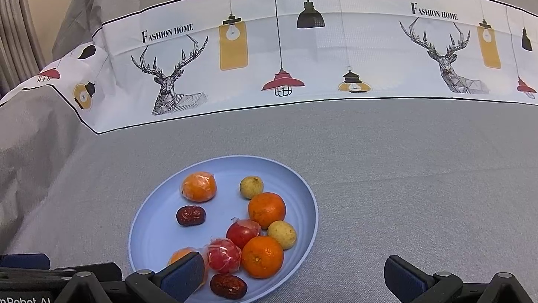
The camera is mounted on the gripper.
For the orange seen at (263, 256), the width is 3.6 cm.
The distance from the camera to the small tan fruit seen at (281, 231) comes out to 25.0 cm.
Looking at the orange seen at (263, 256) and the blue plate, the one further back is the blue plate.
